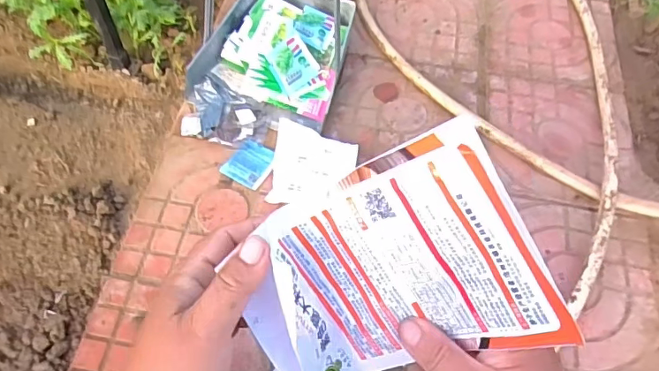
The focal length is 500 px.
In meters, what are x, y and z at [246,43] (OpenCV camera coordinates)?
(-0.169, -0.291, 1.018)

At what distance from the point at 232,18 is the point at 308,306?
894 millimetres

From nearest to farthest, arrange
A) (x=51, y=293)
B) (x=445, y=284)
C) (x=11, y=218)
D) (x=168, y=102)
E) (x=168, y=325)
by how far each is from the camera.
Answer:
(x=168, y=325), (x=445, y=284), (x=51, y=293), (x=11, y=218), (x=168, y=102)

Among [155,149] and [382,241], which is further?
[155,149]

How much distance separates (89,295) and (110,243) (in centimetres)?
9.3

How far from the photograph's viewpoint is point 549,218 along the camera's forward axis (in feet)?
2.846

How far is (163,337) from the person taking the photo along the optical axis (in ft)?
0.813

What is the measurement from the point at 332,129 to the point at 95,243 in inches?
18.91

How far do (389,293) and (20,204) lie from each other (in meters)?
0.841

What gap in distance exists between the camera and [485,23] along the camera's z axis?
3.771 ft

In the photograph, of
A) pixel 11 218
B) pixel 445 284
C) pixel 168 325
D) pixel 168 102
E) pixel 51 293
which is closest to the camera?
pixel 168 325

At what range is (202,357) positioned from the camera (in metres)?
0.248

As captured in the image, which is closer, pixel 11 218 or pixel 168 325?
pixel 168 325

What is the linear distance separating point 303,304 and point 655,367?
725 mm

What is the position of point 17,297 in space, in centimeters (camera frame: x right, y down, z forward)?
(-50.6, 18.1, 80.4)

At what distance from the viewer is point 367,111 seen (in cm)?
102.2

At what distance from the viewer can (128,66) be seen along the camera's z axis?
105.6 centimetres

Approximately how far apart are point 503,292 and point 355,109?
2.589 feet

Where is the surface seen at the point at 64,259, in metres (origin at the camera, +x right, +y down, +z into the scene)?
(-0.441, 0.122, 0.824)

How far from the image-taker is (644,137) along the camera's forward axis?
994mm

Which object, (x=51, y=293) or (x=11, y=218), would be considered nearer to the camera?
(x=51, y=293)

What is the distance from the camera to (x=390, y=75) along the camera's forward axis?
1.060 meters

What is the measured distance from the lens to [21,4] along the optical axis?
1091mm
